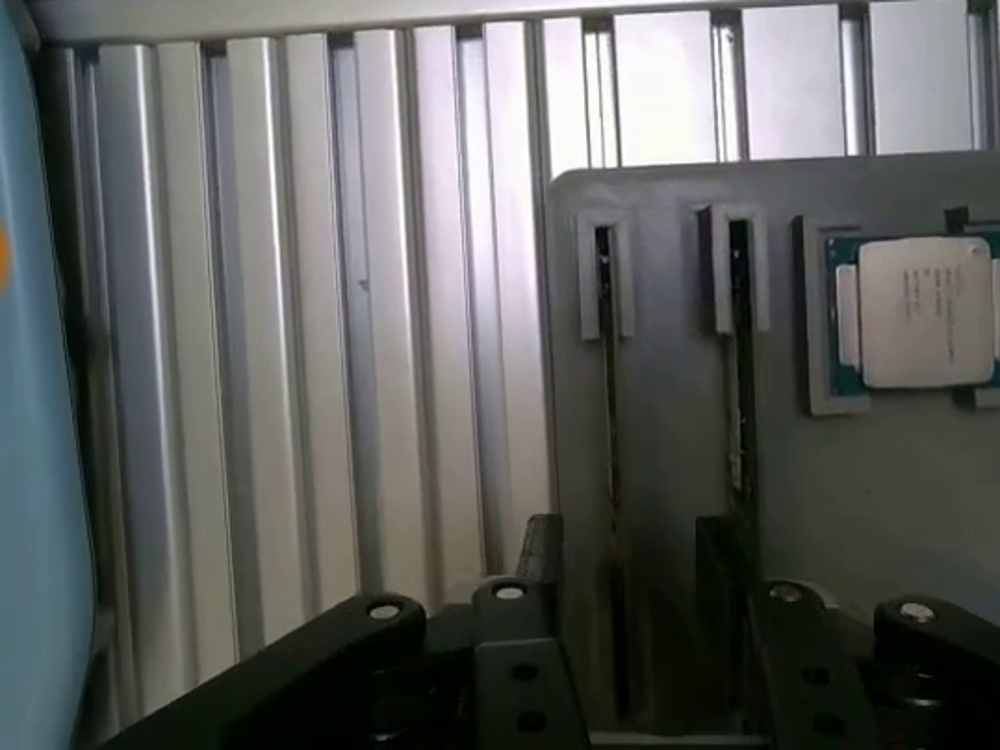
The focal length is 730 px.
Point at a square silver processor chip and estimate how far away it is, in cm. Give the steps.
Position in the image: (924, 286)
Edge pixels: (925, 238), (925, 387)
Size in pixels = 387 − 238 = 149 px
Actual size ≈ 4.2 cm
Depth = focal length × actual size / size in pixels = 730 × 4.2 / 149 = 20.6 cm
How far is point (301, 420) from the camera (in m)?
0.224
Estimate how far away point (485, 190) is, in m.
0.224
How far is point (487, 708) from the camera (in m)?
0.076
